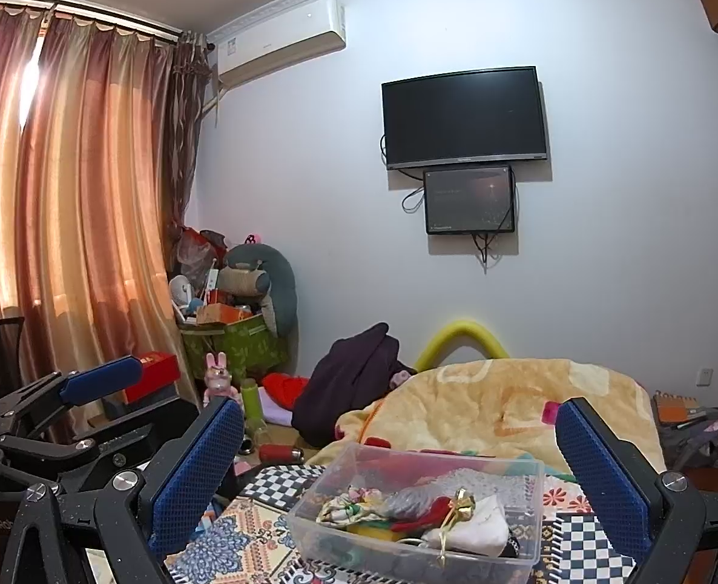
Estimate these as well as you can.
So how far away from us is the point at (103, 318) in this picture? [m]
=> Close to 1.574 metres.
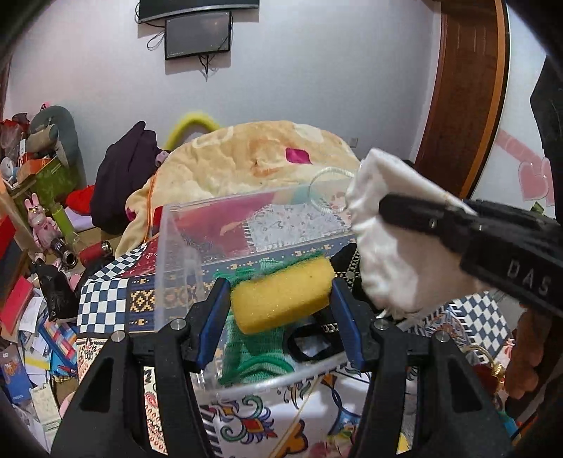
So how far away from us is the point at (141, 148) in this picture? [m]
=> Close to 0.627 metres.
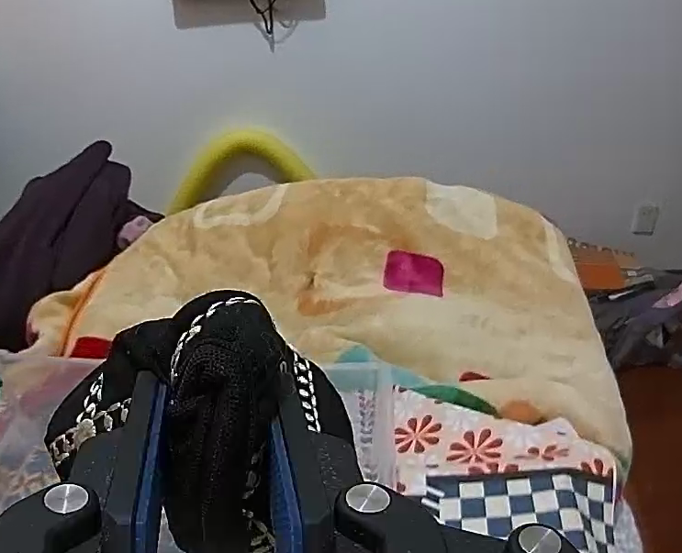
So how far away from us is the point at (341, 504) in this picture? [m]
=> Close to 0.076 metres.
